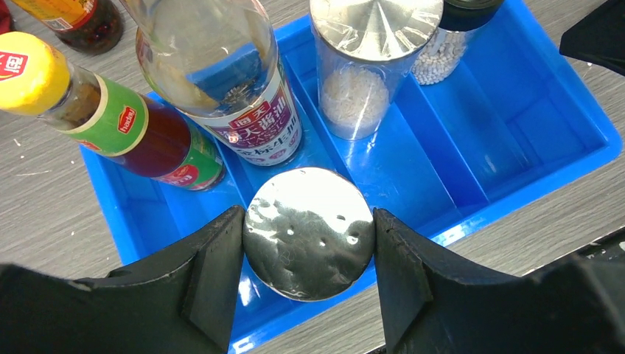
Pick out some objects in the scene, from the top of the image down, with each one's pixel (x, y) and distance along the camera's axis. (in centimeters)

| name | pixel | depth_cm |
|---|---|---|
| clear glass bottle | [461, 20] | 21.7 |
| dark sauce bottle | [93, 27] | 31.2 |
| clear glass bottle | [217, 62] | 13.0 |
| blue plastic tray | [514, 124] | 29.0 |
| clear glass bottle | [149, 138] | 19.0 |

